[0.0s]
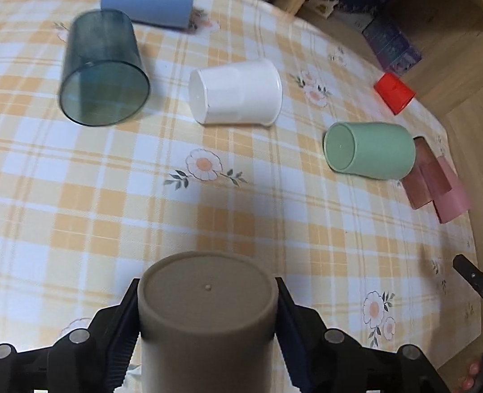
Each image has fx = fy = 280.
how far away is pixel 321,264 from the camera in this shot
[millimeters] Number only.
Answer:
246
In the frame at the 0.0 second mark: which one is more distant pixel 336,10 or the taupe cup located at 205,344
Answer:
pixel 336,10
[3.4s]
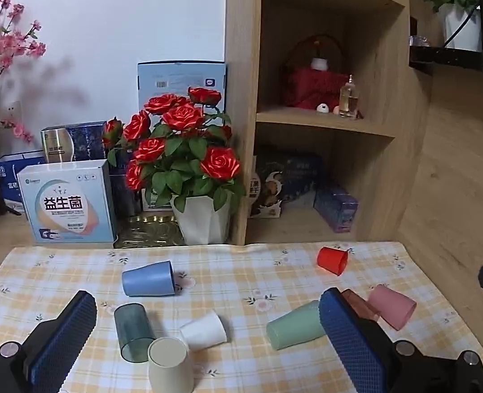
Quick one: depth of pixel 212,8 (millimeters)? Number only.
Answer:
777
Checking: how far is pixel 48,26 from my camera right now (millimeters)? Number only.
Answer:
665
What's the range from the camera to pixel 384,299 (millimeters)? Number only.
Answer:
522
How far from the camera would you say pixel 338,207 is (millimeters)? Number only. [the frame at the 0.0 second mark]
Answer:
285
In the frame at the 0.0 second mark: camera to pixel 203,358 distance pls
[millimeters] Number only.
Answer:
77
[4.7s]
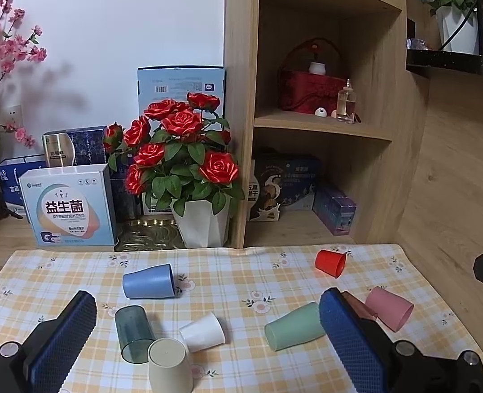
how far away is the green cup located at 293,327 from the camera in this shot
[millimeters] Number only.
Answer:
452
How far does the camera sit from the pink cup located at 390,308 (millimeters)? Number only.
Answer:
503
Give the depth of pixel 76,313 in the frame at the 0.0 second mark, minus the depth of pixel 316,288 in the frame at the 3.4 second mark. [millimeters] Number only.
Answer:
-472
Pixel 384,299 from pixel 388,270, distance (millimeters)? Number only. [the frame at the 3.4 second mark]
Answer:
210
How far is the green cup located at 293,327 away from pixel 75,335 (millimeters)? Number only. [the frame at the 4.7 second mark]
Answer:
443
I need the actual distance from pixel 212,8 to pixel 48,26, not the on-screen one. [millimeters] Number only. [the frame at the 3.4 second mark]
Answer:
586
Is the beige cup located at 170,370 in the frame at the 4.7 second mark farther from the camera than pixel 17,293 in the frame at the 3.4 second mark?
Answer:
no
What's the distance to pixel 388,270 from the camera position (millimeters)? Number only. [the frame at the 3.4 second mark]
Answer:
700
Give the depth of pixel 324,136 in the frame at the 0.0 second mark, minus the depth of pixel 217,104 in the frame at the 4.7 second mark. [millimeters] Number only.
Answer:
-297
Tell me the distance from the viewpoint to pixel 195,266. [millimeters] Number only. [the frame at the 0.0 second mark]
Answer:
103
